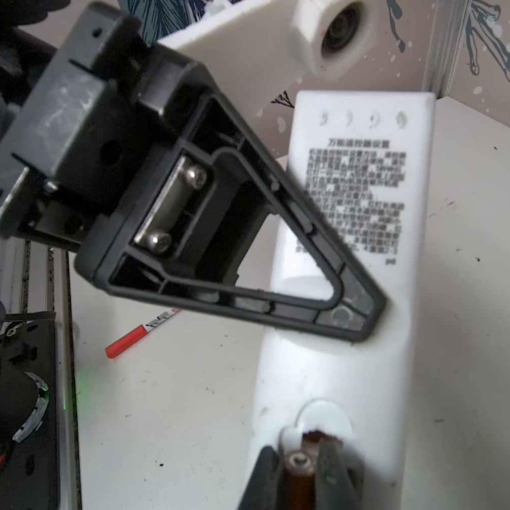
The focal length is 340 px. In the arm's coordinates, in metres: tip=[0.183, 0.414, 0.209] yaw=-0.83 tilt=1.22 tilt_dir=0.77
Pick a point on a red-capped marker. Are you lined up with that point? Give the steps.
Red-capped marker: at (140, 334)
Going straight down, the gripper lands at: (294, 461)
Error right in the picture ~ -0.178 m
Error up in the picture ~ 0.172 m
Picture right, in the arm's axes = (cos(yaw), sin(yaw)) = (cos(-0.83), sin(-0.83)) = (0.675, -0.738)
Picture up, in the arm's axes = (-sin(yaw), cos(yaw)) = (0.738, 0.675)
Move = error right * picture right + error up * picture up = -0.178 * (0.675, -0.738) + 0.172 * (0.738, 0.675) = (0.007, 0.247) m
New position = tip + move = (0.183, 0.414) + (0.007, 0.247) = (0.190, 0.661) m
Length of the move = sqrt(0.007**2 + 0.247**2) = 0.247 m
Lined up (within 0.02 m)? 0.247 >= 0.02, so no
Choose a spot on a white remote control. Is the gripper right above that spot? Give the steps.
White remote control: at (366, 190)
Going straight down, the gripper lands at: (294, 461)
Error right in the picture ~ 0.026 m
Error up in the picture ~ 0.063 m
Picture right, in the arm's axes = (cos(yaw), sin(yaw)) = (cos(-0.83), sin(-0.83)) = (0.675, -0.738)
Picture up, in the arm's axes = (-sin(yaw), cos(yaw)) = (0.738, 0.675)
Move = error right * picture right + error up * picture up = 0.026 * (0.675, -0.738) + 0.063 * (0.738, 0.675) = (0.064, 0.023) m
New position = tip + move = (0.183, 0.414) + (0.064, 0.023) = (0.247, 0.437) m
Length of the move = sqrt(0.064**2 + 0.023**2) = 0.068 m
Lined up (within 0.02 m)? 0.068 >= 0.02, so no
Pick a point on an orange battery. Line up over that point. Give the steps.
Orange battery: at (300, 498)
Going straight down, the gripper lands at: (294, 461)
Error right in the picture ~ 0.002 m
Error up in the picture ~ -0.010 m
Picture right, in the arm's axes = (cos(yaw), sin(yaw)) = (cos(-0.83), sin(-0.83)) = (0.675, -0.738)
Picture up, in the arm's axes = (-sin(yaw), cos(yaw)) = (0.738, 0.675)
Move = error right * picture right + error up * picture up = 0.002 * (0.675, -0.738) + (-0.010) * (0.738, 0.675) = (-0.006, -0.008) m
New position = tip + move = (0.183, 0.414) + (-0.006, -0.008) = (0.177, 0.406) m
Length of the move = sqrt((-0.006)**2 + (-0.008)**2) = 0.010 m
Already lined up (within 0.02 m)? 0.010 < 0.02, so yes
